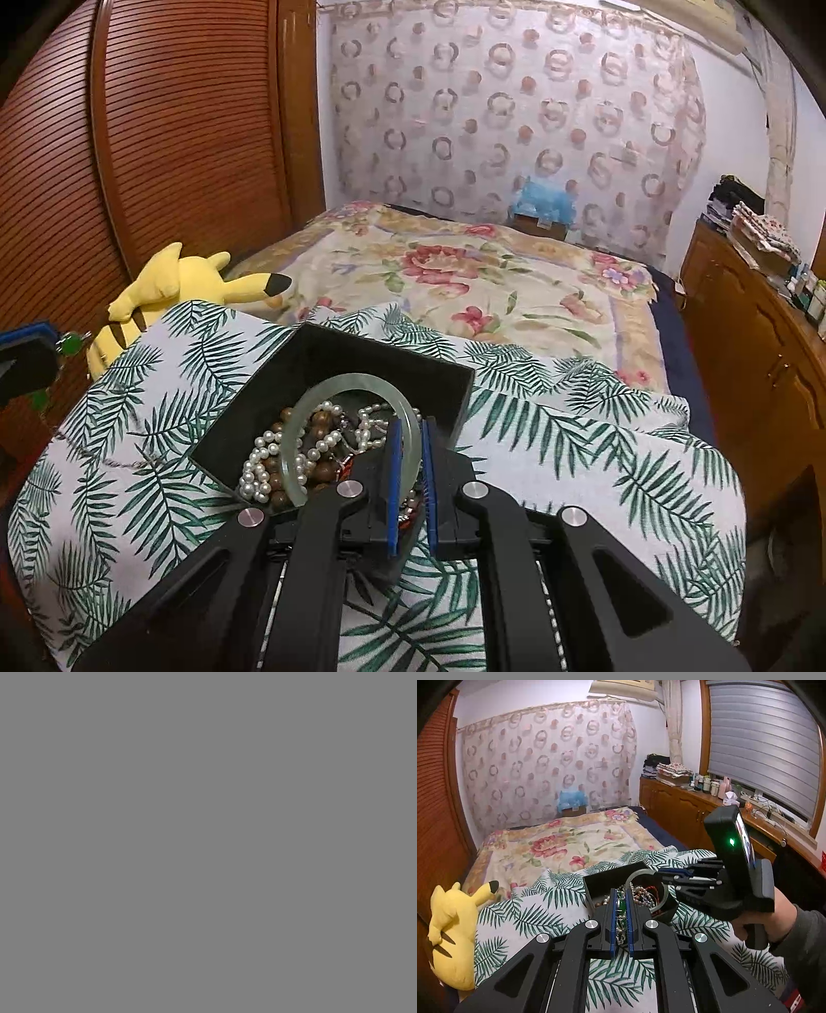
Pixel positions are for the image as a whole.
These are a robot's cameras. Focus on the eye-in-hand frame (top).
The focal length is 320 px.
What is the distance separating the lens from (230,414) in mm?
170

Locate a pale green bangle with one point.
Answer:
(351, 380)

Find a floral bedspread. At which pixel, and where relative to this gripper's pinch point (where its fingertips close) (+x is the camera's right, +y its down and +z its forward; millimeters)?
(465, 279), offset (162, -244, 807)

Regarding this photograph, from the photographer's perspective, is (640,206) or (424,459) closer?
(424,459)

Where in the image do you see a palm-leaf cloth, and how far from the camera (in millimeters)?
[594,445], 206 millimeters

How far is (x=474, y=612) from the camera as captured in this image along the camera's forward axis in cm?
13.1

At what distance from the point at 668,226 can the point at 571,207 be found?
651mm

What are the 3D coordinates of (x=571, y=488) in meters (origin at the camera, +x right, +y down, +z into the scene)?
(0.109, 0.096, 0.183)

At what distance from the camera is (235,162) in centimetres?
85.2

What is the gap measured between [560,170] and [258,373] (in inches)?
75.35

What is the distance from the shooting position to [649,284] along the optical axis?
3.065 feet

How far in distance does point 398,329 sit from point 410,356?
19.74 inches

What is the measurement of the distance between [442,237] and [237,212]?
77.9cm

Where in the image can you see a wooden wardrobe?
(156,156)

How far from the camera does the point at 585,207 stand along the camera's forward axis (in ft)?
5.01

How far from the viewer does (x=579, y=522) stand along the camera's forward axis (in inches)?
2.40

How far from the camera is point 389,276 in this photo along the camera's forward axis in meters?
0.94

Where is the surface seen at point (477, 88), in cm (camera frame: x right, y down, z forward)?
(37.2, -148.1, 132.6)

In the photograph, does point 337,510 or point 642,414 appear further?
point 642,414

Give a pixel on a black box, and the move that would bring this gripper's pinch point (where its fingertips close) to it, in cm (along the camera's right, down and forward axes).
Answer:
(361, 344), offset (-3.4, -3.9, 8.1)

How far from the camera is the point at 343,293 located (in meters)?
0.87

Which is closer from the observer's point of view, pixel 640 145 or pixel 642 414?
pixel 642 414

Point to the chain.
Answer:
[104, 460]
